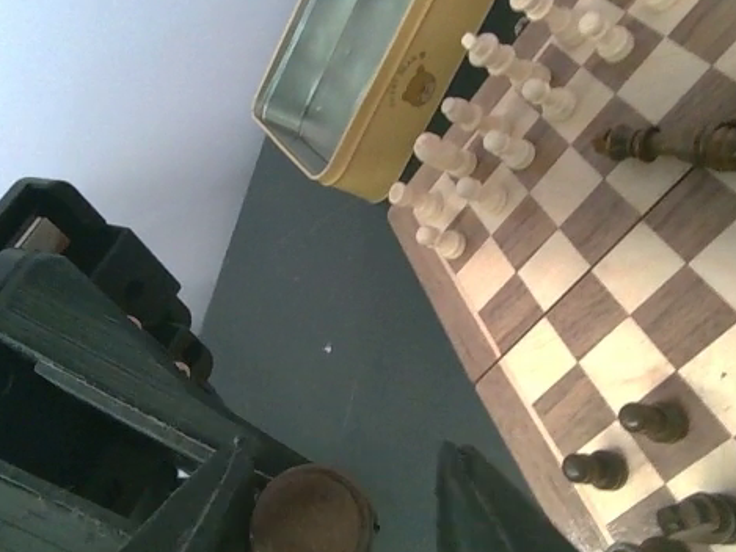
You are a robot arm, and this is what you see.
(1) how far away is the tin seen at (360, 50) from the camera in this shot
In mm, please.
Solution: 546 mm
(2) Give me the range from the camera to the surface at (611, 171). In mm, please.
Solution: 285 mm
(3) What distance is the surface at (102, 132) from the camera at in mm?
Solution: 642 mm
(4) How far is the surface at (149, 457) from me, looking through this camera in mm?
Solution: 113 mm
(5) At what distance from the camera does the surface at (714, 347) appear in mm?
Solution: 235 mm
